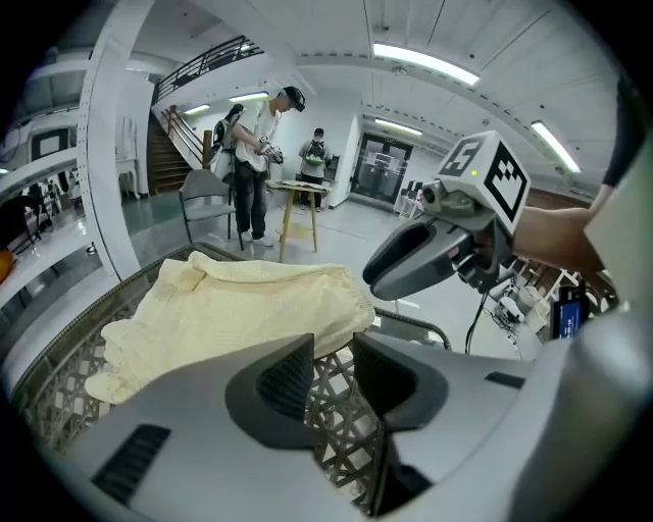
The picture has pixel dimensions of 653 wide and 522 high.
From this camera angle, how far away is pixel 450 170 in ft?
0.397

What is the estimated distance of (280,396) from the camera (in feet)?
0.217

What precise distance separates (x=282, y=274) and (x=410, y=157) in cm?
564.4

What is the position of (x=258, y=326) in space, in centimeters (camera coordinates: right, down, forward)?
(-9.6, 9.1, 18.9)

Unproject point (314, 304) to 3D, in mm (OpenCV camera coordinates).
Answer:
(-23, 68, 231)

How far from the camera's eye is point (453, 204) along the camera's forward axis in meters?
0.121

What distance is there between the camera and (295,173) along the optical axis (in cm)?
343.1

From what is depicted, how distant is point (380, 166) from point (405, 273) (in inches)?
217.55

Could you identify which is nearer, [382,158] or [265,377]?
[265,377]

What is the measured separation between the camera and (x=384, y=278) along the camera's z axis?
0.449ft

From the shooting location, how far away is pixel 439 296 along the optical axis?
159.1cm

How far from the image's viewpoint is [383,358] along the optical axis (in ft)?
0.251

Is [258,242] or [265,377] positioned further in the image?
[258,242]

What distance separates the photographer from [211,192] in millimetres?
1229

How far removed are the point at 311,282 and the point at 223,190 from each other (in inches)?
65.32

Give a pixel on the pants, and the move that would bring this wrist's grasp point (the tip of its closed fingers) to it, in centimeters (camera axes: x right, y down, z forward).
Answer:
[236, 311], offset (-14.7, 2.3, 9.3)

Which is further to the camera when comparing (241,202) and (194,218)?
(241,202)

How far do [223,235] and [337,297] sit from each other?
198.3cm

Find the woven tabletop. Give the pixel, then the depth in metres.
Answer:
(341, 402), 0.138 metres
